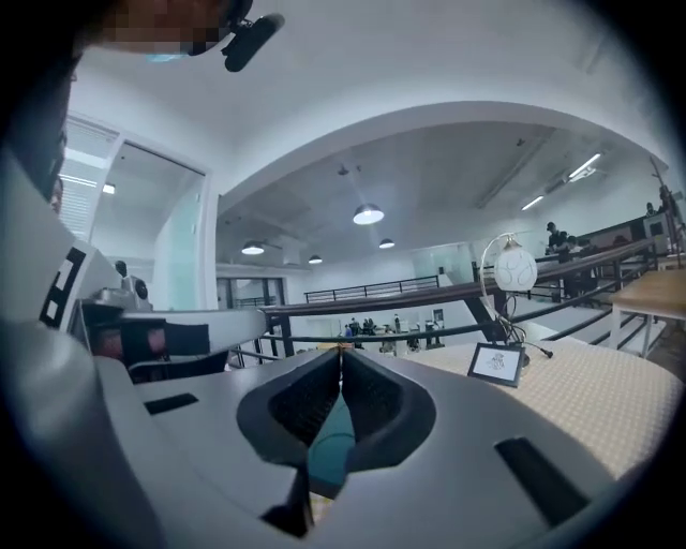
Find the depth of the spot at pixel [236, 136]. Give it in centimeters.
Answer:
140.3
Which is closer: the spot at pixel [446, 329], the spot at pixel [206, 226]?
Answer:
spot at pixel [446, 329]
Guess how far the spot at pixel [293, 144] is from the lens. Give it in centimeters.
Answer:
105.0
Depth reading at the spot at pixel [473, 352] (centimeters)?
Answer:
47.2
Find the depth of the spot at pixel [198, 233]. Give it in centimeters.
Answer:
110.5
